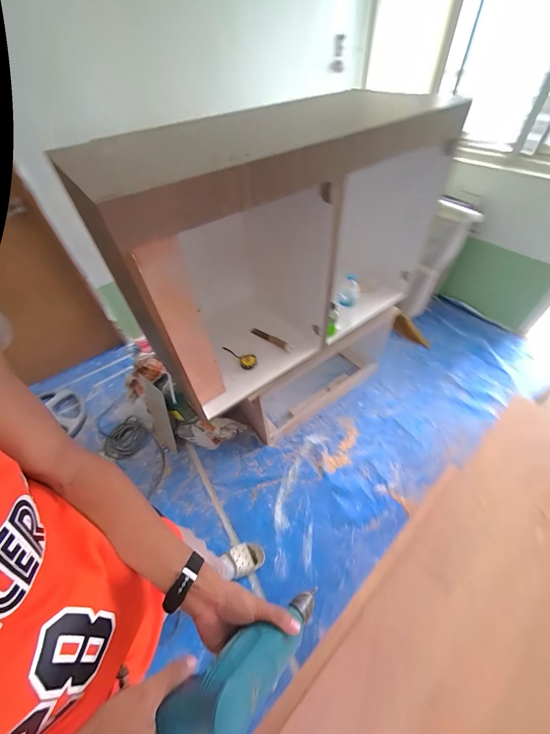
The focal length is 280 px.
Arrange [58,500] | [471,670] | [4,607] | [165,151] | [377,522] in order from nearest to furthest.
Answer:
1. [4,607]
2. [58,500]
3. [471,670]
4. [165,151]
5. [377,522]

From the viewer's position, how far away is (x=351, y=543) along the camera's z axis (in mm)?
1242

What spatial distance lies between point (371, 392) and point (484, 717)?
132.6cm

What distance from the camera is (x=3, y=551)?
239mm

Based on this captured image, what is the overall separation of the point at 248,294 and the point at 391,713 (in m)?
1.343

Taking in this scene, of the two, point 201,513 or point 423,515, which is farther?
point 201,513

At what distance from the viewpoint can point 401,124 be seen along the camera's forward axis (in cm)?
83.3

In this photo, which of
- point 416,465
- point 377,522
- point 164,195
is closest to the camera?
point 164,195

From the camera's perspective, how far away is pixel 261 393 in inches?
46.73

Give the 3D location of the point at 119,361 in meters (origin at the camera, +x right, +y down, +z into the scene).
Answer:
(-1.103, -0.042, 2.002)

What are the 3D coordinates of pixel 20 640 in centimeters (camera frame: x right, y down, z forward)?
(-23.2, 25.0, 25.7)

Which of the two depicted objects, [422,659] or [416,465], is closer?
[422,659]

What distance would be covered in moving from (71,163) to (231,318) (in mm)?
767

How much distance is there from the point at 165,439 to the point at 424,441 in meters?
1.419

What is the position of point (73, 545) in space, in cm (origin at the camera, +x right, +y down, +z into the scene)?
(-24.4, 21.5, 34.0)

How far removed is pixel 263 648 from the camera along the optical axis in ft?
1.130

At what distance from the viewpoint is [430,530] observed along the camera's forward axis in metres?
0.753

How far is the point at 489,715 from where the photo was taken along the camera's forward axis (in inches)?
22.02

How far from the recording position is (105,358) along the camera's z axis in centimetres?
197.4

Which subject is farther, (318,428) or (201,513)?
(318,428)

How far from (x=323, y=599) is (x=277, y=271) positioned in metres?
1.344

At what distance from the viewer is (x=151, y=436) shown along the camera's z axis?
1615 mm

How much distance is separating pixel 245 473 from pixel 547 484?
116.7 centimetres
